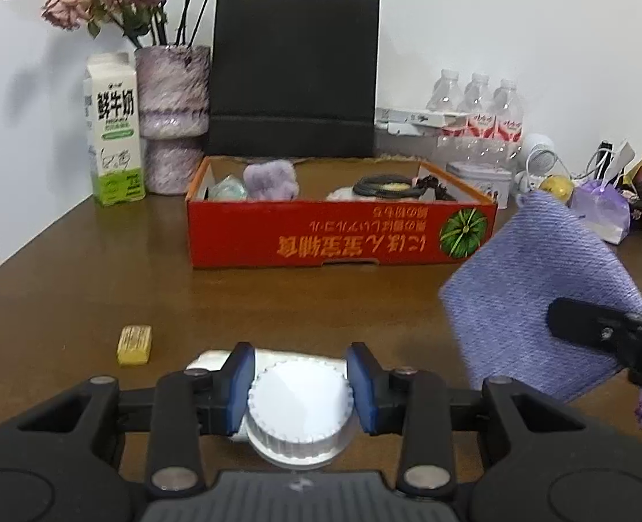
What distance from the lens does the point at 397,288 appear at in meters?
0.408

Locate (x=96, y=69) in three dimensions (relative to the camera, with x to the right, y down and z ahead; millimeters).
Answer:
(-333, -283, 532)

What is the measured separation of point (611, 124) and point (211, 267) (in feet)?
2.930

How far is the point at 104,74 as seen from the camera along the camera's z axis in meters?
0.535

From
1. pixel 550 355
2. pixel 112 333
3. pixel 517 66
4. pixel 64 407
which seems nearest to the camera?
pixel 64 407

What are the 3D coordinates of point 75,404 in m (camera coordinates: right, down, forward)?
(-0.054, 0.033, 0.081)

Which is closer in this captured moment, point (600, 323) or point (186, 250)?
point (600, 323)

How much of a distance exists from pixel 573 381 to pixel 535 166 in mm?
677

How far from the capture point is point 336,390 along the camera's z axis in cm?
12.5

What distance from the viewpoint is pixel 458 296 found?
0.243m

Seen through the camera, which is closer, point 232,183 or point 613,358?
point 613,358

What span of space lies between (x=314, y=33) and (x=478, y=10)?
1.135ft

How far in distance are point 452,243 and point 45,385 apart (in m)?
0.405

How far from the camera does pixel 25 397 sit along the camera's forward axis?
0.742 feet

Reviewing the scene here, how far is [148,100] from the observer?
1.929 ft

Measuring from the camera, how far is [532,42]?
698 millimetres

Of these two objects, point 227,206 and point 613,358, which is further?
point 227,206

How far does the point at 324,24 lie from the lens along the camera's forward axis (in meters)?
0.577

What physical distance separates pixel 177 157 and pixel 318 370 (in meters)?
0.596

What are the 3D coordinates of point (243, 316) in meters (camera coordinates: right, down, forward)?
(-0.063, 0.045, 0.346)

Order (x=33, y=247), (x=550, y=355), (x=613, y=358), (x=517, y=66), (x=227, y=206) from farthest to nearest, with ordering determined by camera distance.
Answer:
1. (x=517, y=66)
2. (x=33, y=247)
3. (x=227, y=206)
4. (x=550, y=355)
5. (x=613, y=358)

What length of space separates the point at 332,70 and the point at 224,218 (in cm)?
34.0

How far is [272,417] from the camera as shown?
0.117 metres
